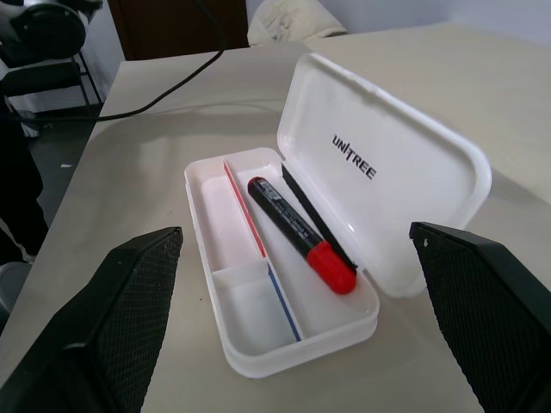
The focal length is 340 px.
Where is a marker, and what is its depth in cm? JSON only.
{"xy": [318, 253], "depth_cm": 20.6}
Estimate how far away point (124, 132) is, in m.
0.392
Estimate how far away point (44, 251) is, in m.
0.245
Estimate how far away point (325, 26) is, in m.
1.038
